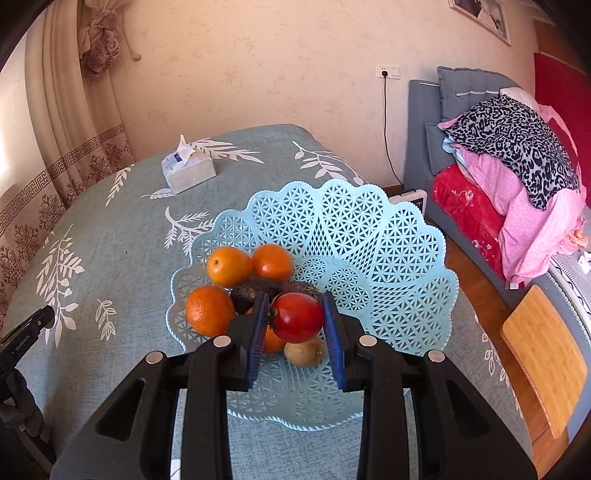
Q1. Compare pixel (267, 431) with pixel (303, 138): which one is closer to the camera?
A1. pixel (267, 431)

Q2. Which is closer to where the photo was taken from, pixel (280, 421) or pixel (98, 244)?
A2. pixel (280, 421)

Q3. Pixel (199, 374) is how far from the camera?
A3. 2.3 in

Q4. What's the camera depth reading for pixel (161, 309)?
A4. 8.1 in

Q5. Tell me how far into the scene pixel (440, 210) sits, measured from the camera.
A5. 47.0 in

Q6. distance from pixel (267, 431) to pixel (440, 210)?
A6. 57.7 in

